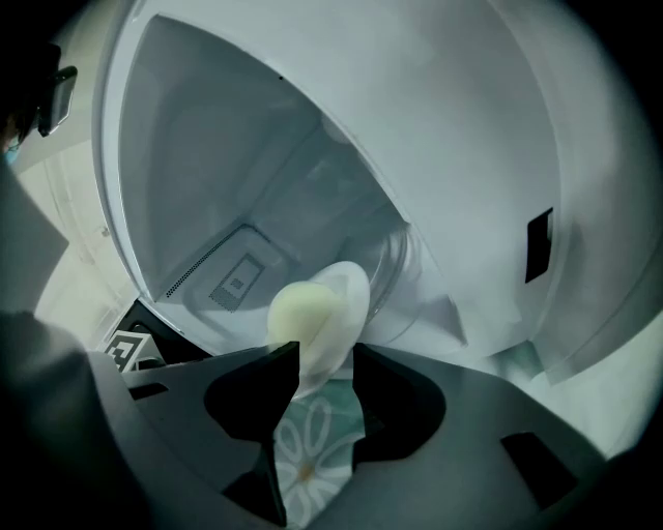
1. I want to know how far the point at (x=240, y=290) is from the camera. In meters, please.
0.282 m
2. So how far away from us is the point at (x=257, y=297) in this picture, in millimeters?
295 mm
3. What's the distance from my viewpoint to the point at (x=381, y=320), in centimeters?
10.7 cm
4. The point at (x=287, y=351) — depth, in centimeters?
7.9 cm
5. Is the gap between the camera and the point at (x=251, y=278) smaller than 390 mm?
yes
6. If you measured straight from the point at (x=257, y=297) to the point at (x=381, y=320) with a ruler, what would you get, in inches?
10.4 in
